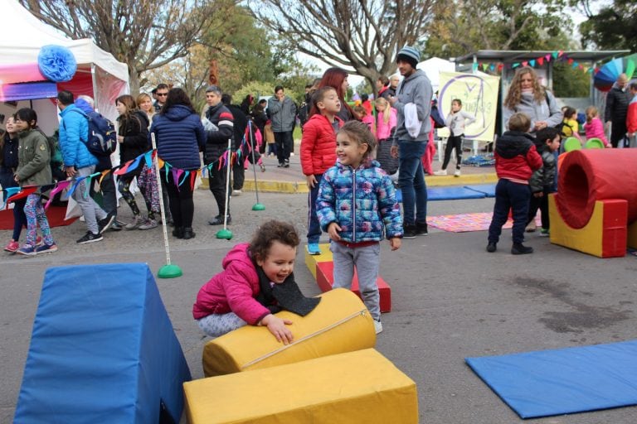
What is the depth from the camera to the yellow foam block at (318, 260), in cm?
571.1
